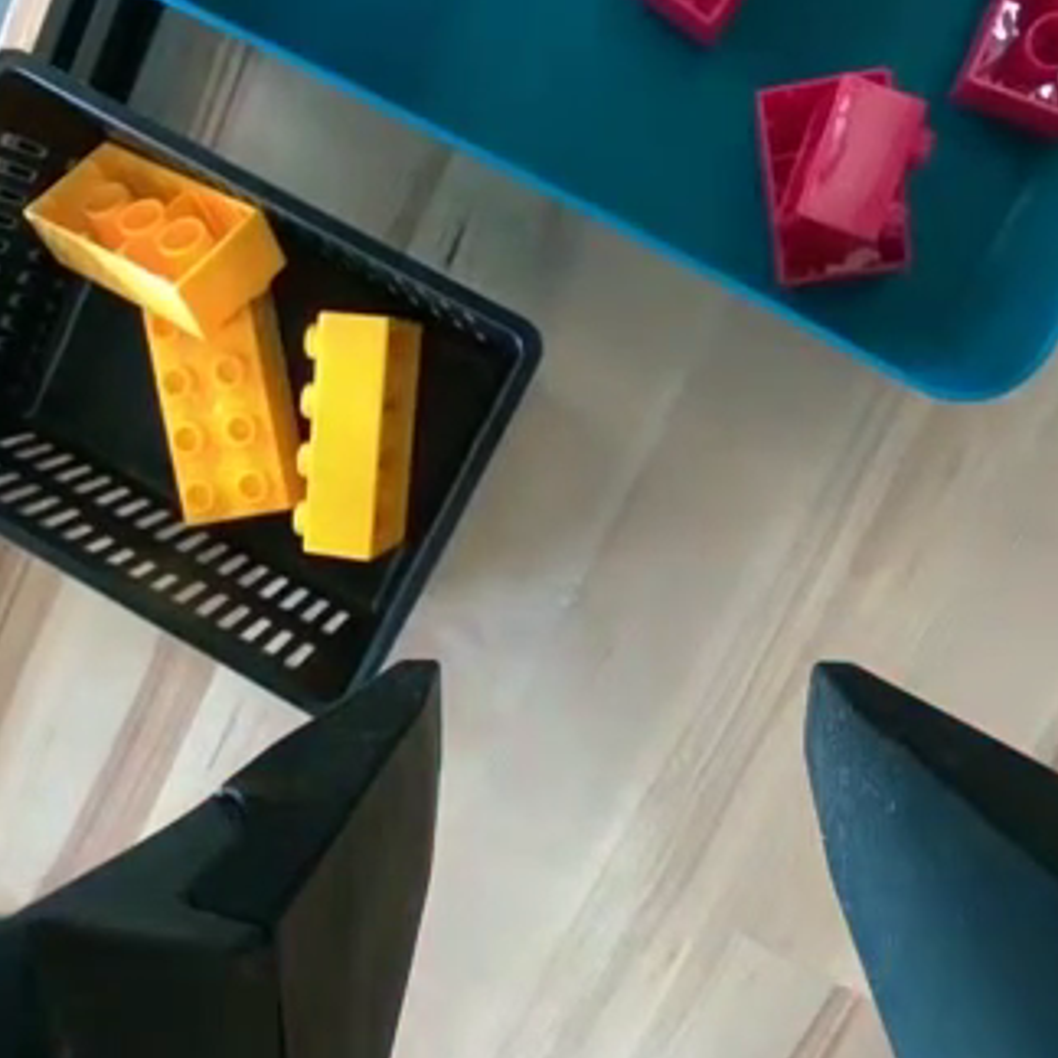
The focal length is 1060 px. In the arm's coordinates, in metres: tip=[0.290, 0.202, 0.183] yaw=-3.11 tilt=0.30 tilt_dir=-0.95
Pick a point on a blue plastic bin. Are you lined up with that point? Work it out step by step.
Blue plastic bin: at (484, 31)
Where the gripper would land: (701, 529)
Gap right in the picture ≈ -0.060 m
Gap up in the picture ≈ 0.139 m
Picture right, in the arm's axes = (cos(yaw), sin(yaw)) = (cos(-3.11), sin(-3.11)) = (-1.000, -0.032)
Picture up, in the arm's axes = (-sin(yaw), cos(yaw)) = (0.032, -1.000)
Move = gap right × picture right + gap up × picture up = -0.060 × (-1.000, -0.032) + 0.139 × (0.032, -1.000) = (0.064, -0.137) m
Goal = tip + move = (0.290, 0.202) + (0.064, -0.137) = (0.354, 0.065) m
Distance to move = √(0.064² + (-0.137)²) = 0.151 m
Lined up (within 0.02 m)? 0.151 ≥ 0.02, so no
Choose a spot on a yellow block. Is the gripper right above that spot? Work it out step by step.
Yellow block: at (142, 230)
Where the gripper would land: (701, 529)
Gap right in the picture ≈ -0.143 m
Gap up in the picture ≈ 0.082 m
Picture right, in the arm's axes = (cos(yaw), sin(yaw)) = (cos(-3.11), sin(-3.11)) = (-1.000, -0.032)
Picture up, in the arm's axes = (-sin(yaw), cos(yaw)) = (0.032, -1.000)
Move = gap right × picture right + gap up × picture up = -0.143 × (-1.000, -0.032) + 0.082 × (0.032, -1.000) = (0.146, -0.077) m
Goal = tip + move = (0.290, 0.202) + (0.146, -0.077) = (0.436, 0.125) m
Distance to move = √(0.146² + (-0.077)²) = 0.165 m
Lined up (within 0.02 m)? 0.165 ≥ 0.02, so no
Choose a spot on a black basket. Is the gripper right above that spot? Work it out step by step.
Black basket: at (4, 413)
Where the gripper would land: (701, 529)
Gap right in the picture ≈ -0.205 m
Gap up in the picture ≈ 0.035 m
Picture right, in the arm's axes = (cos(yaw), sin(yaw)) = (cos(-3.11), sin(-3.11)) = (-1.000, -0.032)
Picture up, in the arm's axes = (-sin(yaw), cos(yaw)) = (0.032, -1.000)
Move = gap right × picture right + gap up × picture up = -0.205 × (-1.000, -0.032) + 0.035 × (0.032, -1.000) = (0.206, -0.028) m
Goal = tip + move = (0.290, 0.202) + (0.206, -0.028) = (0.496, 0.174) m
Distance to move = √(0.206² + (-0.028)²) = 0.208 m
Lined up (within 0.02 m)? 0.208 ≥ 0.02, so no
